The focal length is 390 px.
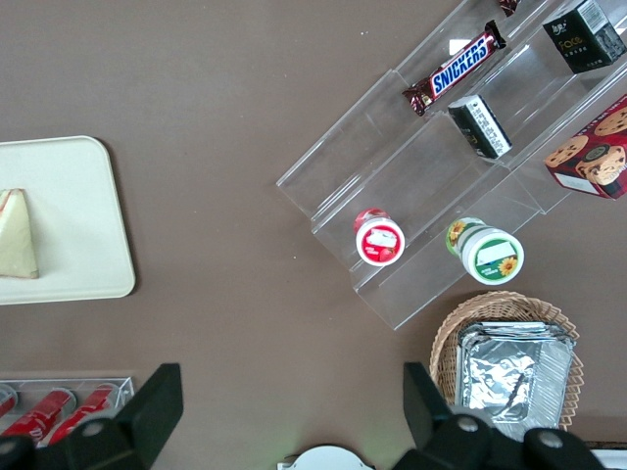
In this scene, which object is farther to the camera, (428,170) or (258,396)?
(258,396)

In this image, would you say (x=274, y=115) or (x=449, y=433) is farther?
(x=274, y=115)

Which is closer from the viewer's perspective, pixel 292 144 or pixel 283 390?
pixel 292 144

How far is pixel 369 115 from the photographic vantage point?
0.548 m

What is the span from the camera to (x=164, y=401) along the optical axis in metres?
0.125

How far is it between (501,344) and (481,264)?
0.271 meters

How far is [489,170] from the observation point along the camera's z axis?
0.534 m

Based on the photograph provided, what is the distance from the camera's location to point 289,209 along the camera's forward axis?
0.589 meters

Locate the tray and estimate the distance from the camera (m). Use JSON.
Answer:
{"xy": [83, 225], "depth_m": 0.604}

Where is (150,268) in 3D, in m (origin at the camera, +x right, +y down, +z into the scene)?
(-0.269, 0.058, 0.620)

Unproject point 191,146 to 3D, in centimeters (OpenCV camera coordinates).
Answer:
(-18.6, -12.5, 56.5)

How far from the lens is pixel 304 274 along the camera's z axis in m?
0.615

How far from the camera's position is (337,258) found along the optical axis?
60.3cm

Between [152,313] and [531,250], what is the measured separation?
0.609m

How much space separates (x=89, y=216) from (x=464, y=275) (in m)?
0.576

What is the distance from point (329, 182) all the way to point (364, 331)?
0.252m

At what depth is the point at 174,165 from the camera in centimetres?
57.4

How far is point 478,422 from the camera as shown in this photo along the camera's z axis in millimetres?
101

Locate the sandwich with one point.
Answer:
[19,236]
